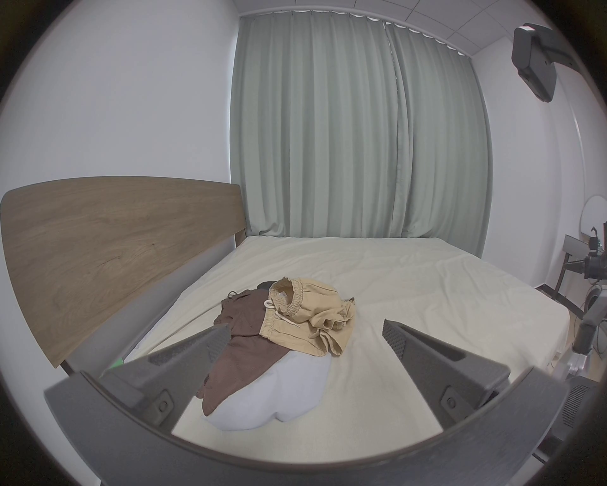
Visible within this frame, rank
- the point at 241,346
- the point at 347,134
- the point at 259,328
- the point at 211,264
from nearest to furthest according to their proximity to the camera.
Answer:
the point at 241,346 < the point at 259,328 < the point at 211,264 < the point at 347,134

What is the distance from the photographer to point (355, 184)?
4.503 ft

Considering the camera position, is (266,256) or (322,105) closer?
(266,256)

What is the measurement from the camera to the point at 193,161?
0.812 metres

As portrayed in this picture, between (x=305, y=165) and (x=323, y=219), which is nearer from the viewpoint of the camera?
(x=305, y=165)

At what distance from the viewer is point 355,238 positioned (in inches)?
57.56

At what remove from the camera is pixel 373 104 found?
3.708 feet

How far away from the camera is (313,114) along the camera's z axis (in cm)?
114.9

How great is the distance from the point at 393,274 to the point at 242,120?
1584 mm

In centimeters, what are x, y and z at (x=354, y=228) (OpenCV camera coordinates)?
(47.5, -14.1, 149.7)

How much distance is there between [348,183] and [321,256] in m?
0.744

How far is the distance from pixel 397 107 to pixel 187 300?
2.053 m

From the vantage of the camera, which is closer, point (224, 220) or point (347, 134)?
point (224, 220)

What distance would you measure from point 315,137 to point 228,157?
76.3cm

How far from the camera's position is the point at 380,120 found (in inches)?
45.50

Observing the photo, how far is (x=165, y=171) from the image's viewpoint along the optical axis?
0.608 meters

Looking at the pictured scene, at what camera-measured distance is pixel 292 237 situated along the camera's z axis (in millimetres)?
1499

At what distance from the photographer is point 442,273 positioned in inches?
28.93

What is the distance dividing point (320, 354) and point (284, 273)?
48.3cm

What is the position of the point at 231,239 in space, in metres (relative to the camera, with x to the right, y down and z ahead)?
(-0.581, -0.035, 1.251)

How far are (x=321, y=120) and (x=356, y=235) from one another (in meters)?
1.082

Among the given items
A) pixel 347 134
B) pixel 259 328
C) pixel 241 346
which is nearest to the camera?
pixel 241 346

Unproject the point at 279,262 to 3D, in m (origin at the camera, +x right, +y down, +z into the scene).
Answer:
(-0.135, 0.109, 0.929)
